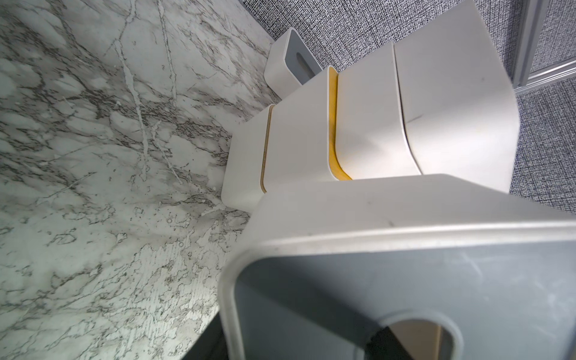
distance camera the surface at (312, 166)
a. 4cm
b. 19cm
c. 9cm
b

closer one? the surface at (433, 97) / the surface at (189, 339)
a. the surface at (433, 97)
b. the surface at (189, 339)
a

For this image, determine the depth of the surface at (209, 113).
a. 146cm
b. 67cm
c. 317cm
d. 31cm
d

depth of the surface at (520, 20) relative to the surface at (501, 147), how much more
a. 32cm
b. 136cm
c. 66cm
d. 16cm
a

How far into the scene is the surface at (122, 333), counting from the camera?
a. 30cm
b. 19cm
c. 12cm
b

